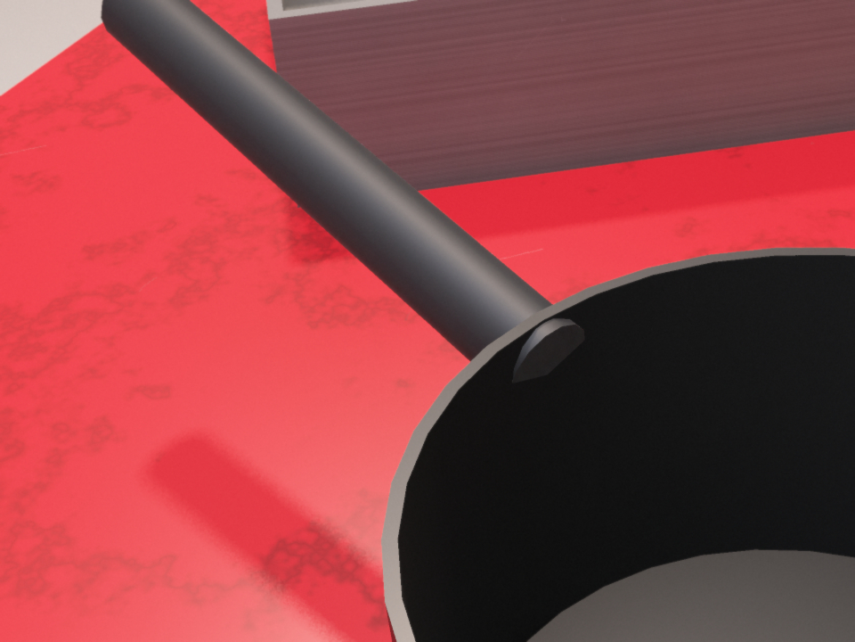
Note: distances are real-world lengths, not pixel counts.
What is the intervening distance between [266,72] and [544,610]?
0.152 m

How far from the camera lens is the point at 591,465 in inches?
13.43

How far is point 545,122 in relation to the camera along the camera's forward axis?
1.712ft

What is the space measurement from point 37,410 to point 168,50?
131 mm

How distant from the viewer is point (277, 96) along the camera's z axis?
1.182 feet

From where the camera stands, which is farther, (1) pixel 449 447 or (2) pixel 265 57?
(2) pixel 265 57

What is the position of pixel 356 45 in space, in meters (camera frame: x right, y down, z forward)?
(-0.024, -0.094, 0.494)

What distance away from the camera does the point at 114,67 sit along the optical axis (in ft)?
2.072

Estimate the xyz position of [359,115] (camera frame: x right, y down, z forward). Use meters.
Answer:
(-0.024, -0.073, 0.510)

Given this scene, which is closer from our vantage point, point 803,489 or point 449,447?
point 449,447

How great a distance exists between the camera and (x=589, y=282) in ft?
1.570

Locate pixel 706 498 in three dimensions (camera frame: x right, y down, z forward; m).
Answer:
(0.070, 0.045, 0.362)

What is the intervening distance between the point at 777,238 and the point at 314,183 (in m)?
0.206

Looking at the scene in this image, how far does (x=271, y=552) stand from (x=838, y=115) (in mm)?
281

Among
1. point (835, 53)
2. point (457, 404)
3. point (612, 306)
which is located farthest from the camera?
point (835, 53)

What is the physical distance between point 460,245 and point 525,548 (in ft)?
0.240

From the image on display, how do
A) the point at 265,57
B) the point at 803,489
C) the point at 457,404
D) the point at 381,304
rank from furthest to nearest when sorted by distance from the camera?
the point at 265,57
the point at 381,304
the point at 803,489
the point at 457,404

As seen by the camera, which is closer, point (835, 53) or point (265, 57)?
point (835, 53)

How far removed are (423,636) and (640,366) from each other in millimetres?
84

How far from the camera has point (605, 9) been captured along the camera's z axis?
498 mm

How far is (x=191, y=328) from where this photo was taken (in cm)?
47.5

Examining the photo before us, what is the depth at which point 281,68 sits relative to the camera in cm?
49.5

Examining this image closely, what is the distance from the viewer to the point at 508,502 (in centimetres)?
32.5
